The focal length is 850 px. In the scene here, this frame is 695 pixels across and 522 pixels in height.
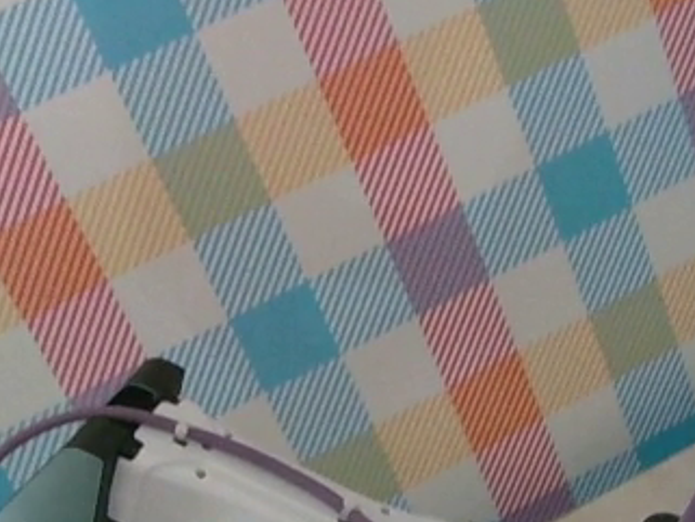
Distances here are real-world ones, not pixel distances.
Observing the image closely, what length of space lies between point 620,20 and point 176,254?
1.654 feet

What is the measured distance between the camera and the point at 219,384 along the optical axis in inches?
33.10

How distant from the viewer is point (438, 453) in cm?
92.6

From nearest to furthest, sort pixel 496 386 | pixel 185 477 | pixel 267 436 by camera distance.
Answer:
pixel 185 477 → pixel 267 436 → pixel 496 386

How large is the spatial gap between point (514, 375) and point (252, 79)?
42.0 cm

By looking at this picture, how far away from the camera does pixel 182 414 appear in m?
0.458

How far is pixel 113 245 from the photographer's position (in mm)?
786

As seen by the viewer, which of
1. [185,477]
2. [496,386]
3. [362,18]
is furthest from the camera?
[496,386]

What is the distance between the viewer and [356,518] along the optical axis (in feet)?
1.435

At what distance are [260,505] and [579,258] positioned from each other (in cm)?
58.8

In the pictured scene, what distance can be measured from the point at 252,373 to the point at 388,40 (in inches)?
13.86

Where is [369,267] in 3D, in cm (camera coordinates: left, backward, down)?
(-2.0, -86.2, 0.7)

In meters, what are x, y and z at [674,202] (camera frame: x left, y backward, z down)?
(-0.346, -0.947, -0.062)

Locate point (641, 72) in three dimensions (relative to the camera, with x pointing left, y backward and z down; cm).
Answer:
(-30.0, -90.6, -19.3)

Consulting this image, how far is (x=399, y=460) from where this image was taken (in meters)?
0.913

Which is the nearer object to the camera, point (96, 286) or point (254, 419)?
point (96, 286)

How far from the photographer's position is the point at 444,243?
2.889ft

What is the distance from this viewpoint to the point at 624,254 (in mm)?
943

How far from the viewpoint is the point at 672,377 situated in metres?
0.993

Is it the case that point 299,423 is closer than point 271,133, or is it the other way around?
point 271,133

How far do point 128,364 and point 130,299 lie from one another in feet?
0.214

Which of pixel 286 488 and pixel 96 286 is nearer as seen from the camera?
pixel 286 488

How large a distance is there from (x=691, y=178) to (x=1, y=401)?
74.8 cm
